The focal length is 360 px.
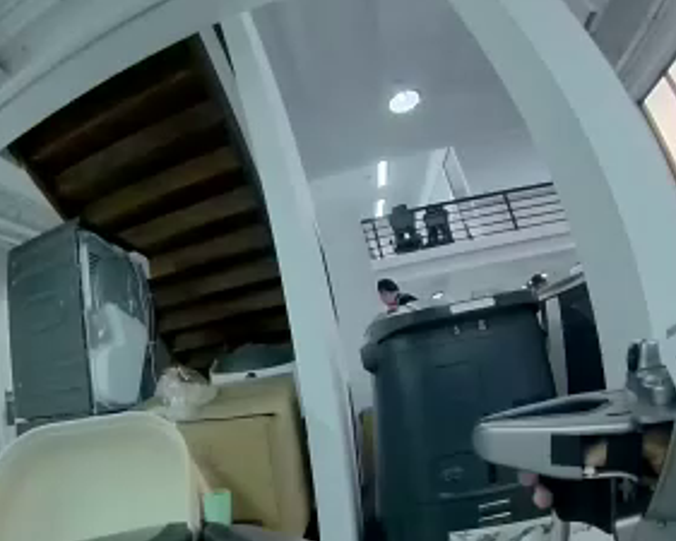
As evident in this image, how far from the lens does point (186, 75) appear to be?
1.601 m

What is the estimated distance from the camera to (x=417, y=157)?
6.066 metres

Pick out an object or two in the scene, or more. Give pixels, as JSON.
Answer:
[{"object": "cream chair", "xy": [90, 489]}]

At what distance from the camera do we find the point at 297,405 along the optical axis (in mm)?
1032

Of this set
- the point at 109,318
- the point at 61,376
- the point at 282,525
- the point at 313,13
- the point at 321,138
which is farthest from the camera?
the point at 321,138

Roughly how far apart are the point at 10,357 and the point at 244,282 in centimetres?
151.7

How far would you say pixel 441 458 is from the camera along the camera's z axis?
1.014 metres

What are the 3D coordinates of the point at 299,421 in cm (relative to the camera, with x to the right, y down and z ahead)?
(-9.3, 43.6, 100.7)

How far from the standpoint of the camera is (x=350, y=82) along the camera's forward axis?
4.809 metres

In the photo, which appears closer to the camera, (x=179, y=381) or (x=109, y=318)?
(x=179, y=381)

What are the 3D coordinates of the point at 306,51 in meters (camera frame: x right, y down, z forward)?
(-0.210, -2.535, 4.133)

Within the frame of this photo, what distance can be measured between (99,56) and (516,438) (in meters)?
1.835

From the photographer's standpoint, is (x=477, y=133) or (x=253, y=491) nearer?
(x=253, y=491)

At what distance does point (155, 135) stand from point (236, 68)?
2.506 feet

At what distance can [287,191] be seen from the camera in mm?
1146

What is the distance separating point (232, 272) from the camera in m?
2.400

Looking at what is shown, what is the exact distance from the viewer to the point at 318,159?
565.6 cm

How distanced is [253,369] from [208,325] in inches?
45.91
